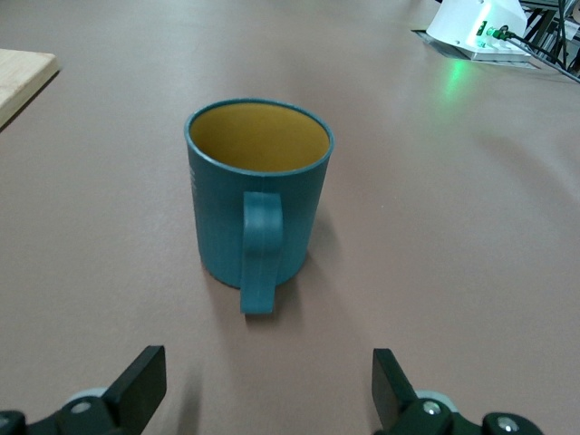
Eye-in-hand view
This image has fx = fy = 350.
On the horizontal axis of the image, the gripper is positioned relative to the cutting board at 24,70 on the right.
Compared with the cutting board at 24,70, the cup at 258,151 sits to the right in the photo.
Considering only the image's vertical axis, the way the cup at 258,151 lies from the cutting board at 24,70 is down.
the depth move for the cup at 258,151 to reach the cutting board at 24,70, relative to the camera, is farther
